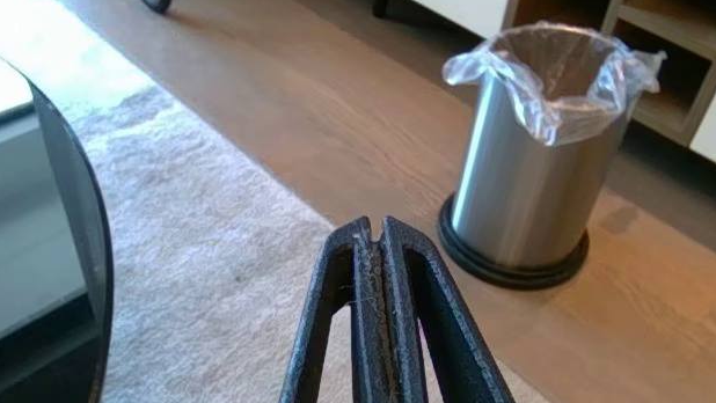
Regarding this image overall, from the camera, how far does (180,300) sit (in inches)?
42.09

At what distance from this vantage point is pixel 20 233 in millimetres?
506

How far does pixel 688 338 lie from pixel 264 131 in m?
0.784

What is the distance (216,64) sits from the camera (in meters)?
1.573

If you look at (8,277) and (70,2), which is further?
(70,2)

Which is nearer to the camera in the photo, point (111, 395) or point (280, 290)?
point (111, 395)

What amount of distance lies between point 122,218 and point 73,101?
0.356 m

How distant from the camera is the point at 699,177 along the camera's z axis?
138.8cm

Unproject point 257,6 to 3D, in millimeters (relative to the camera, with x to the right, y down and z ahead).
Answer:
(-230, -434, 1761)

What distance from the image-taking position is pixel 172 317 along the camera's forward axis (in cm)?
104.5

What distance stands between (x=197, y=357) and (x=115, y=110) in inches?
24.12

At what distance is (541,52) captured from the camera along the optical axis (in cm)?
110.5

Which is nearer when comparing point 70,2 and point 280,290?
point 280,290

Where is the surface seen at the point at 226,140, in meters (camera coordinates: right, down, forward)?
(-0.237, -0.105, 1.367)

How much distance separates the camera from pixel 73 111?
139.8 cm

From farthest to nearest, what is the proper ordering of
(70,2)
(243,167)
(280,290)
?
(70,2) > (243,167) > (280,290)

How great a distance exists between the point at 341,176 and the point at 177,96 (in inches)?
15.14

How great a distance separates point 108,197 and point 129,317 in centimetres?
26.4

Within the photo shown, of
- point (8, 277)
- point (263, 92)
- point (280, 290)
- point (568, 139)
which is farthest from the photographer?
point (263, 92)

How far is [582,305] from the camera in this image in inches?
44.42

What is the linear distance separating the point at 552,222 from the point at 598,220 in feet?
0.745

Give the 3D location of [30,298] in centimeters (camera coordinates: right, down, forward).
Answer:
(-20.7, 6.1, 46.4)

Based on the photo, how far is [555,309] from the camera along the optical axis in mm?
1119
